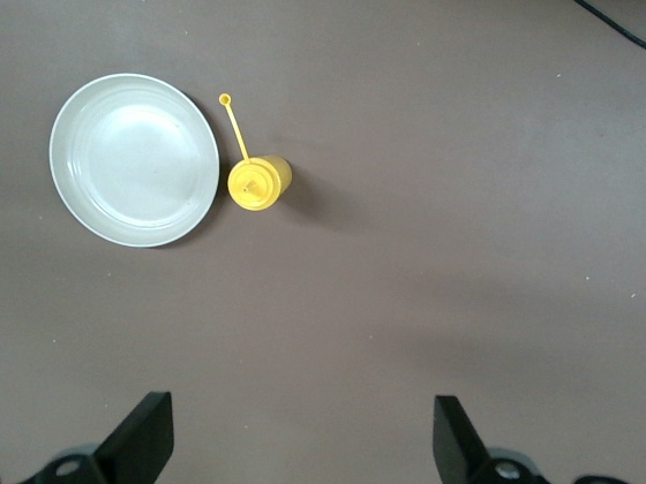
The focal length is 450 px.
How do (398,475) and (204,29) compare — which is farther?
(398,475)

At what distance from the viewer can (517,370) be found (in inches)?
22.74

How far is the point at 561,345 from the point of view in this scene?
0.57 metres

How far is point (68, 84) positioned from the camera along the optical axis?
20.98 inches

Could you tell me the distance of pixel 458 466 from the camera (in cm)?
11.7

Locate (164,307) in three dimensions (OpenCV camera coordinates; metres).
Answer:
(-0.205, 0.084, 0.582)

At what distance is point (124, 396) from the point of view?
0.61m

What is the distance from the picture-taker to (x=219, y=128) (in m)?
0.53

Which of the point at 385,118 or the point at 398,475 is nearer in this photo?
the point at 385,118

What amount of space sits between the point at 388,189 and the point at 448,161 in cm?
7.8

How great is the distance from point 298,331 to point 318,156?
0.23m

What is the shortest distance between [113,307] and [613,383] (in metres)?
0.67

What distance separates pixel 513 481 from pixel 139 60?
22.20 inches

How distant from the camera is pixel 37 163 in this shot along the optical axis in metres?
0.55

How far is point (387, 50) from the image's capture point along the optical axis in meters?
0.51

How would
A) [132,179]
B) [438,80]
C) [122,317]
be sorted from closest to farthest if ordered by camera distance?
[438,80]
[132,179]
[122,317]

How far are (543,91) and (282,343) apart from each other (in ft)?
1.46

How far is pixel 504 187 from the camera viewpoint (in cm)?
53.3

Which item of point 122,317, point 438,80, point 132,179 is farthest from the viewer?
point 122,317

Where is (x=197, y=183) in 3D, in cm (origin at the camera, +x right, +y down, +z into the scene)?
(-14.9, -7.0, 53.8)

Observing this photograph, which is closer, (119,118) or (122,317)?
(119,118)

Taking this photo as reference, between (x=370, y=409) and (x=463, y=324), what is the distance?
0.17 m

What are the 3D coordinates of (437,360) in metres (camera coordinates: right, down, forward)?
(0.151, 0.155, 0.579)
